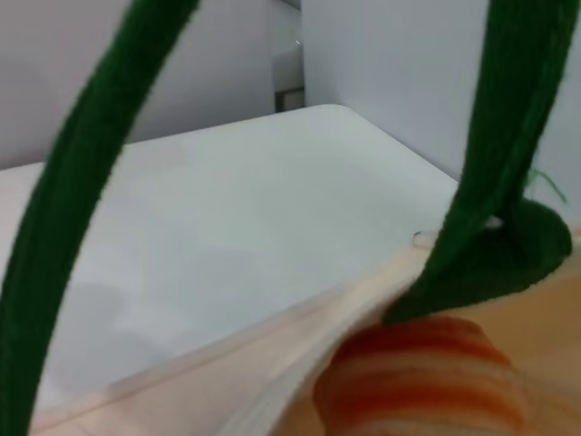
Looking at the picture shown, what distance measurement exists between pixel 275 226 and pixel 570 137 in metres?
0.237

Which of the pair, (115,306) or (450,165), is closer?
(115,306)

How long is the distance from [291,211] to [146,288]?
0.153 metres

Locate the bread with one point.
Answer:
(426, 406)

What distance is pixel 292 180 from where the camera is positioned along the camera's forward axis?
2.096 feet

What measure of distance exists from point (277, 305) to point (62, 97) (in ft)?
1.286

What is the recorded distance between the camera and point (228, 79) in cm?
84.0

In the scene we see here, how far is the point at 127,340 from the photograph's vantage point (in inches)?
17.29

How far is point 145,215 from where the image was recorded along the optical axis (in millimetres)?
590

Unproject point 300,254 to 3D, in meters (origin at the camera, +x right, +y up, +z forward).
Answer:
(0.007, -0.028, 0.528)

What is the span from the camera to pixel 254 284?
494 mm

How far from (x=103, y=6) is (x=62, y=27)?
4.7 centimetres

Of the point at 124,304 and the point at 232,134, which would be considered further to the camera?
the point at 232,134

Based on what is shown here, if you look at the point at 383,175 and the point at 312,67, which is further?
the point at 312,67

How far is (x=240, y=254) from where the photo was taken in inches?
20.85

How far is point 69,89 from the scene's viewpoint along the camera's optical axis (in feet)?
2.381

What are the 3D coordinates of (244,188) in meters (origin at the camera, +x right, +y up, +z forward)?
(-0.042, 0.028, 0.628)

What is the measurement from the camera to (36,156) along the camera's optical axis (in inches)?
28.87
